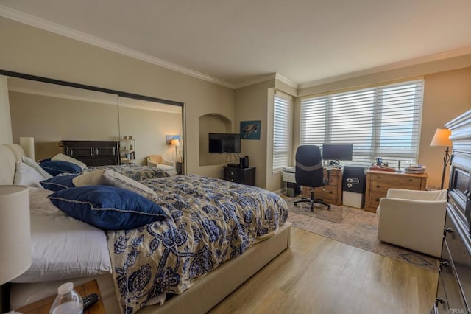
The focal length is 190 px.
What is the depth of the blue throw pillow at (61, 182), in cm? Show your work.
Opposite edges: (40, 184), (77, 175)
Actual size ~ 30.4 cm
Apparent size = sqrt((77 - 40)**2 + (184 - 175)**2) = 38 px
Distance = focal length * actual size / apparent size = 190 * 30.4 / 38 = 152.0 cm
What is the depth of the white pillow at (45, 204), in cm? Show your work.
Opposite edges: (30, 212), (64, 212)
Actual size ~ 20.5 cm
Apparent size = 64 - 30 = 34 px
Distance = focal length * actual size / apparent size = 190 * 20.5 / 34 = 114.6 cm
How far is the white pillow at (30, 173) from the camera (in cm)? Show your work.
Opposite edges: (14, 174), (44, 178)
Actual size ~ 25.6 cm
Apparent size = sqrt((44 - 14)**2 + (178 - 174)**2) = 30 px
Distance = focal length * actual size / apparent size = 190 * 25.6 / 30 = 162.1 cm
